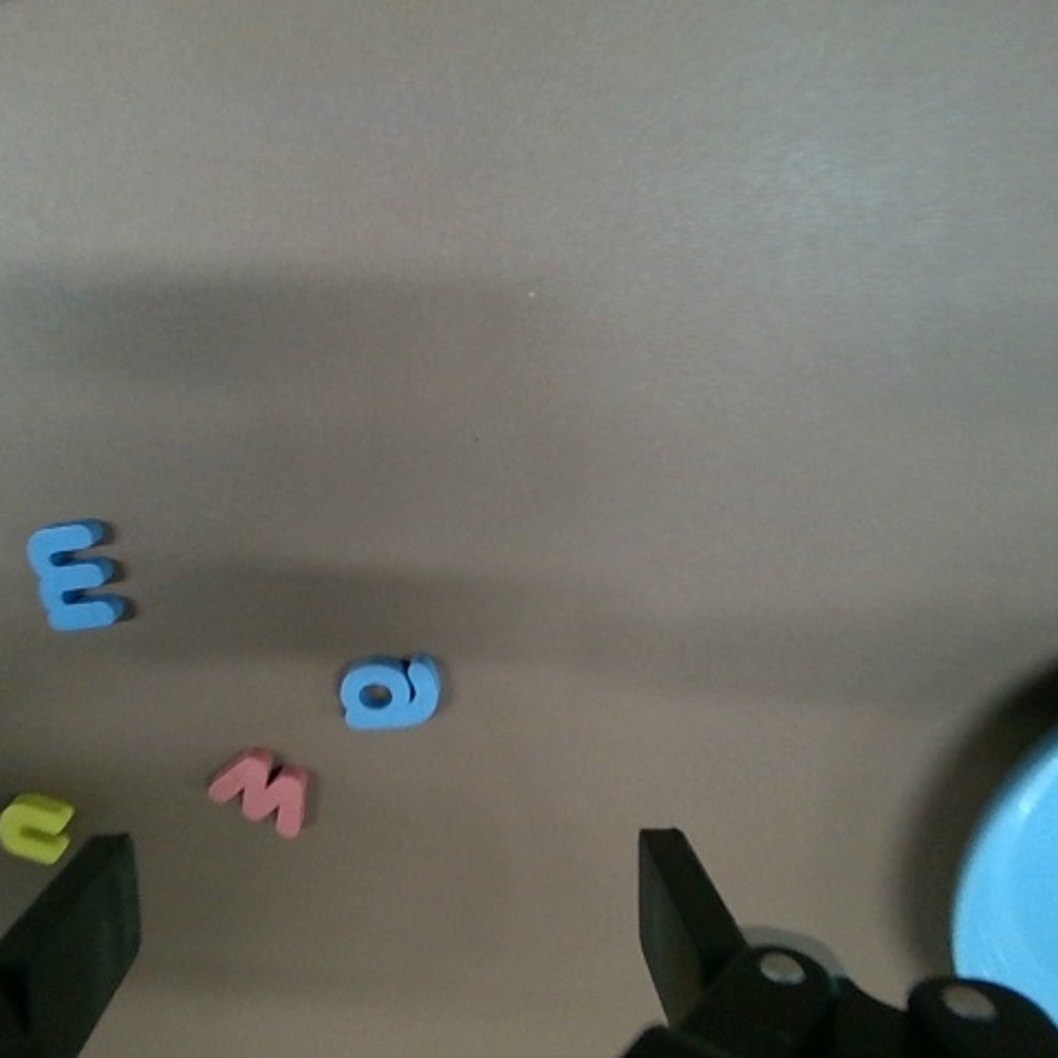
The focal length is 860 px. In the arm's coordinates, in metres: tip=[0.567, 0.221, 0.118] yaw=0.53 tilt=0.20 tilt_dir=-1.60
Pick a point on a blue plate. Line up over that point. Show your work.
Blue plate: pixel (1050, 902)
Going straight down, the gripper lands at: (449, 605)
Gap right in the picture: about 0.207 m
Gap up in the picture: about -0.103 m
Picture right, in the arm's axes = (cos(yaw), sin(yaw)) = (cos(0.53), sin(0.53)) = (0.863, 0.506)
Picture up, in the arm's axes = (-sin(yaw), cos(yaw)) = (-0.506, 0.863)
Move = gap right * picture right + gap up * picture up = 0.207 * (0.863, 0.506) + (-0.103) * (-0.506, 0.863) = (0.231, 0.016) m
Target = tip + move = (0.567, 0.221) + (0.231, 0.016) = (0.798, 0.237) m
Length of the move = sqrt(0.231^2 + 0.016^2) = 0.232 m
Lined up before moving (within 0.02 m)? 0.232 >= 0.02, so no
